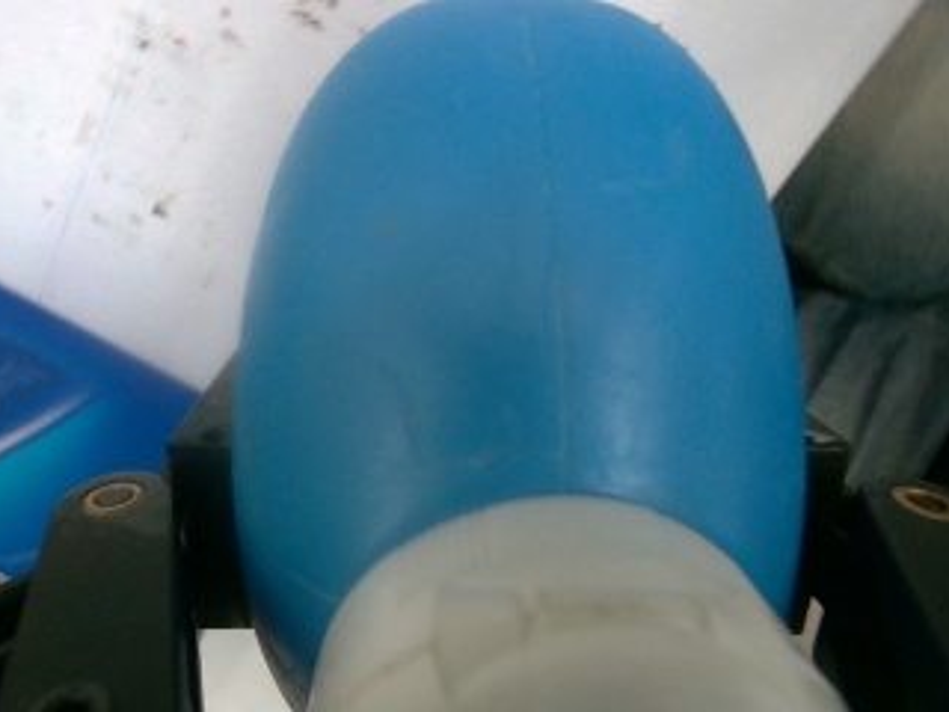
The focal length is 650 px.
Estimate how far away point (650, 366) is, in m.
0.07
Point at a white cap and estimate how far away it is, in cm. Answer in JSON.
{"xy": [559, 603], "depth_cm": 5.0}
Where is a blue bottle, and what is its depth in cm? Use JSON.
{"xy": [520, 387], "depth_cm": 6.5}
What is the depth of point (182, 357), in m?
0.35
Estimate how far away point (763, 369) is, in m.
0.07
